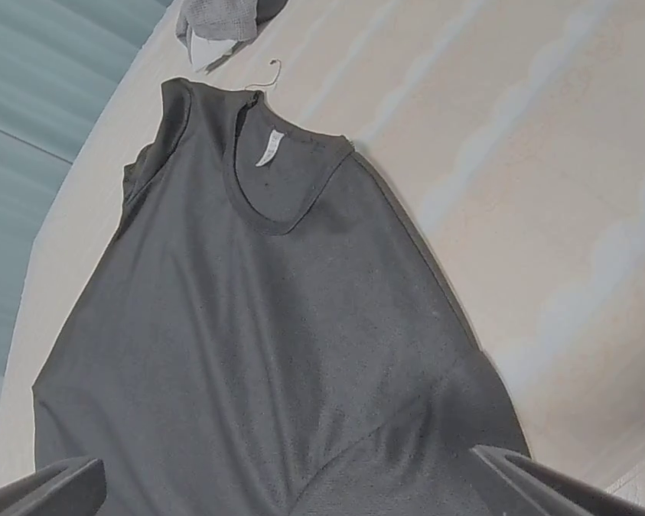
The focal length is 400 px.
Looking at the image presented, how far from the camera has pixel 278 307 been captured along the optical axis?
8.95 inches

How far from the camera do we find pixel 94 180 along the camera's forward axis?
80.9cm

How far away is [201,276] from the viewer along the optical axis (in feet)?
0.979

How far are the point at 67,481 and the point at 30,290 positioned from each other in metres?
1.284

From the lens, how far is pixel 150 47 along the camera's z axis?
3.228ft

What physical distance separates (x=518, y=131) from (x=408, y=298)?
9.0 cm

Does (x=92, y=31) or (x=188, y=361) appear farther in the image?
(x=92, y=31)

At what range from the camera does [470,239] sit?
0.167 m

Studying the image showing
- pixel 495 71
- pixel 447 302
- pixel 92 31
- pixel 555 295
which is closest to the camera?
pixel 555 295

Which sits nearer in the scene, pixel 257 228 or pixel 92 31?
pixel 257 228

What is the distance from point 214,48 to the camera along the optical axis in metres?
0.438

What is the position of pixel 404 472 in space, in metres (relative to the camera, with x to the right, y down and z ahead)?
(0.035, 0.087, 0.149)

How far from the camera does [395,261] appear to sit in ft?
0.611

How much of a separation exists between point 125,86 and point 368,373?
4.037 ft

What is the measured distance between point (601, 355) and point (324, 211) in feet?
0.514

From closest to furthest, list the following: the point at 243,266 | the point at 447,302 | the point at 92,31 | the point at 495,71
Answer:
1. the point at 447,302
2. the point at 495,71
3. the point at 243,266
4. the point at 92,31

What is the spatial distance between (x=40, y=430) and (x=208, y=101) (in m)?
0.535

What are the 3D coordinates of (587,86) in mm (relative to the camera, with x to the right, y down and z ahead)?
(116, -73, 148)

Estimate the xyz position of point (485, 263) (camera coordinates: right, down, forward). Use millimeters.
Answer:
(67, 2, 159)

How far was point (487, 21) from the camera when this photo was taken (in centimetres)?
19.9

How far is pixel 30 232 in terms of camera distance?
5.339ft

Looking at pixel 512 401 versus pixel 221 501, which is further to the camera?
pixel 221 501

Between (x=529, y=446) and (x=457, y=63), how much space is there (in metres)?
0.192
